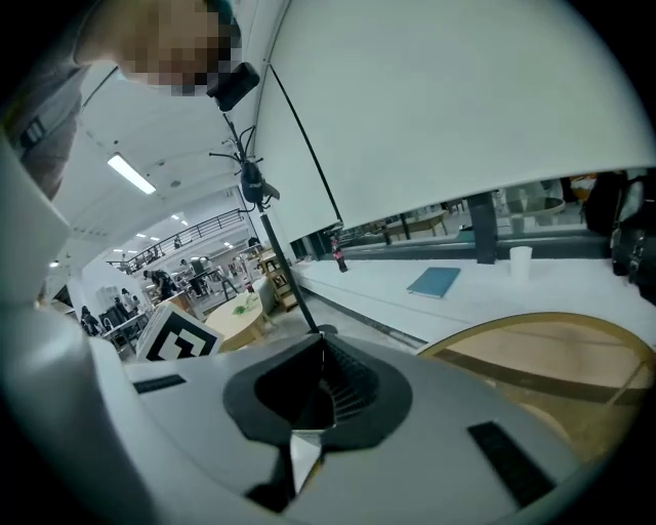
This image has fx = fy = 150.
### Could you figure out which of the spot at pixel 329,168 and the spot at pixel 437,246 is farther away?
the spot at pixel 329,168

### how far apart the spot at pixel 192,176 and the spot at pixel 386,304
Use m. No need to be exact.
4.1 metres

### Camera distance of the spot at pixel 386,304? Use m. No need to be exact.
0.8 metres

